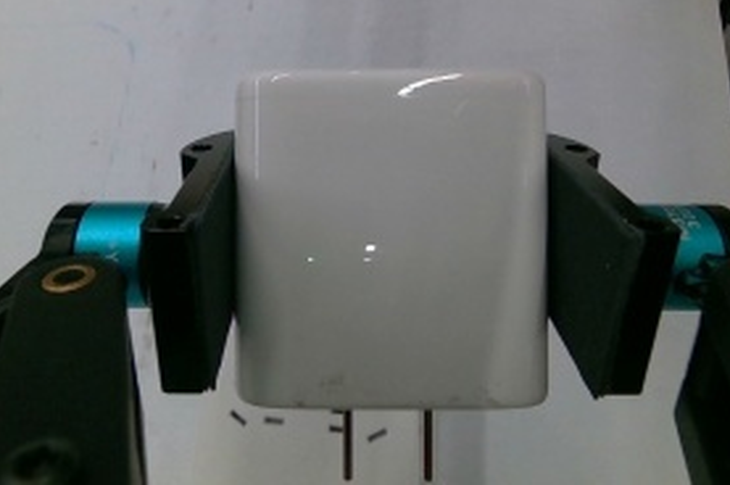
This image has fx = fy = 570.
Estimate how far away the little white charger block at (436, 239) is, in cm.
8.8
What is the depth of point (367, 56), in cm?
30.1
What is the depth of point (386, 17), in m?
0.308
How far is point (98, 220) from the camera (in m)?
0.085
